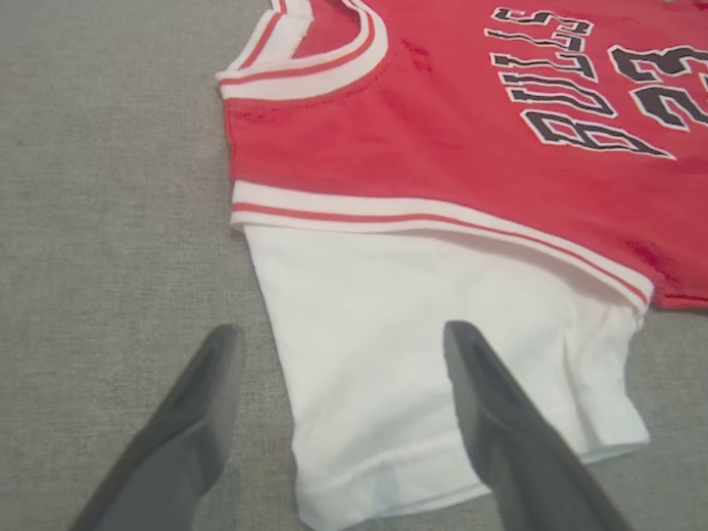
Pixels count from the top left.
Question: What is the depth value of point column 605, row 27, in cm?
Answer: 34.0

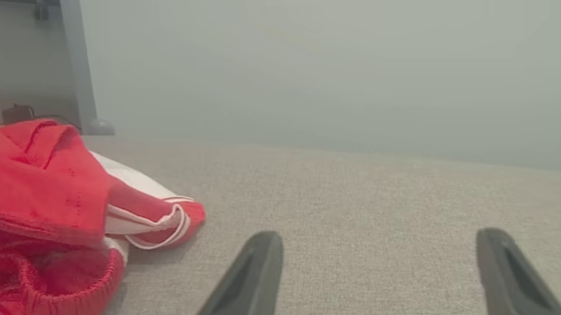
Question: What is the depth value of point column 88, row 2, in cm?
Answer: 80.8

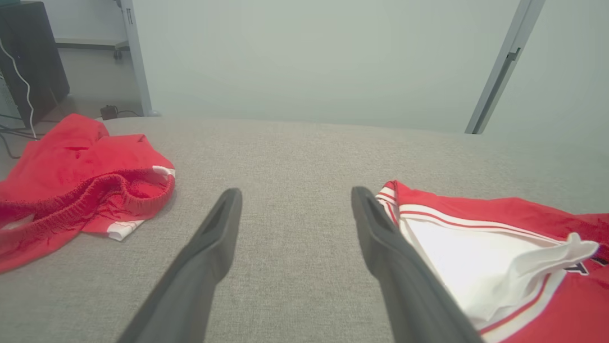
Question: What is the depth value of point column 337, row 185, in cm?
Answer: 33.7

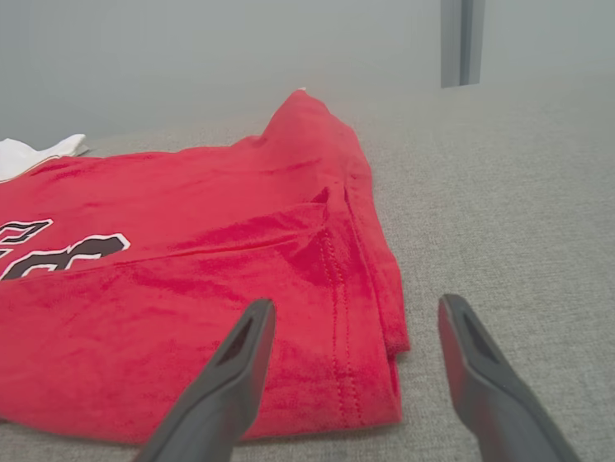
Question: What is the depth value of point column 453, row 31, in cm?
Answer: 65.6

